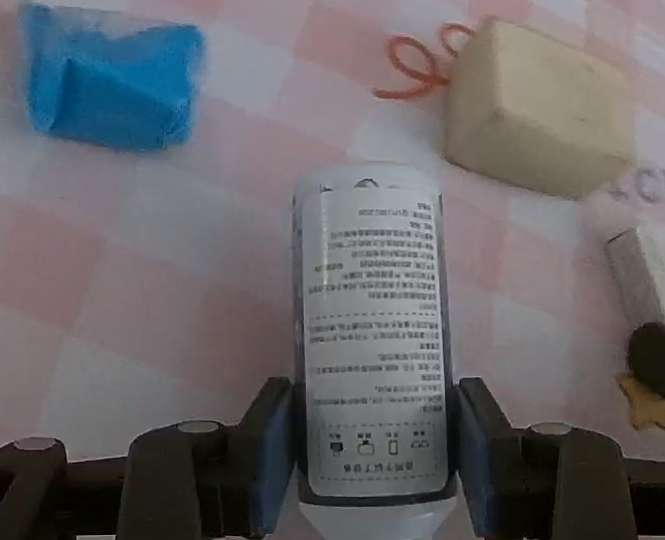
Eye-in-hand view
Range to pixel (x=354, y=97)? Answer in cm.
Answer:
22.0 centimetres or so.
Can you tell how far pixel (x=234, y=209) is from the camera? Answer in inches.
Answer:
Around 7.6 inches.
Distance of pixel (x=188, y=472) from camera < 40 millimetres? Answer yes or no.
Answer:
no
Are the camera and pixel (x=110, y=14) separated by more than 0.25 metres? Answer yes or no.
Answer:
no
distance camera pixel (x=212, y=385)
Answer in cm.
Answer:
Roughly 17.3 centimetres.
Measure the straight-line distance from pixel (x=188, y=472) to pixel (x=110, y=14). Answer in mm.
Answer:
Looks like 138 millimetres.
